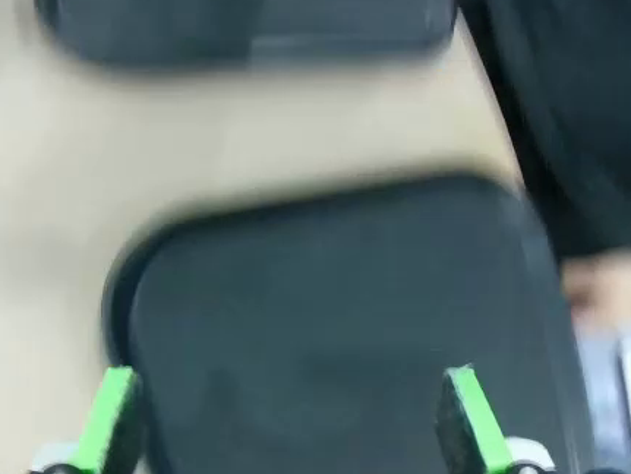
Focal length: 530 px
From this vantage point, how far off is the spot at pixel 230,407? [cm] 22.9 cm.
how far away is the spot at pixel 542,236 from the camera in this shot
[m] 0.320 m.
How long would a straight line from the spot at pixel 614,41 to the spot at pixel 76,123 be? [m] 0.330 m.
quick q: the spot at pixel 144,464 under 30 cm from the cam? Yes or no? Yes.
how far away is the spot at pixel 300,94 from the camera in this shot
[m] 0.283 m.
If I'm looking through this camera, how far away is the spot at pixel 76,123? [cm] 23.3 cm.
